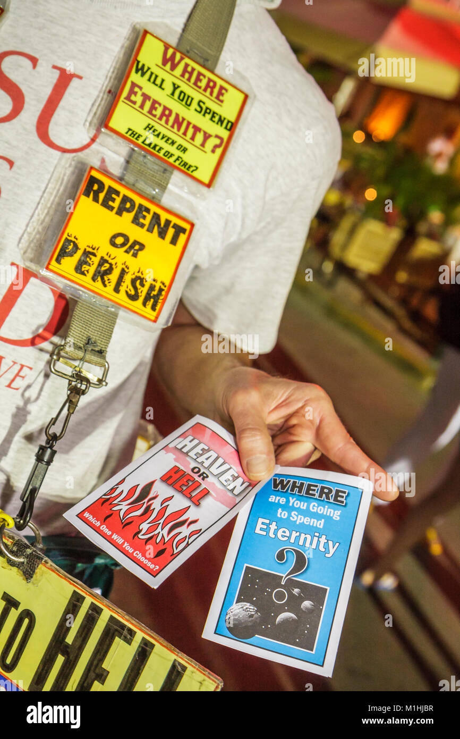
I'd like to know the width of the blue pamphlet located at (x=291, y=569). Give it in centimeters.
8.6 centimeters wide.
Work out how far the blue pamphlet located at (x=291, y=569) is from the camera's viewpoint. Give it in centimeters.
Around 41.1 centimeters.
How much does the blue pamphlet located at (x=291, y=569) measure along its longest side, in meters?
About 0.133 meters.
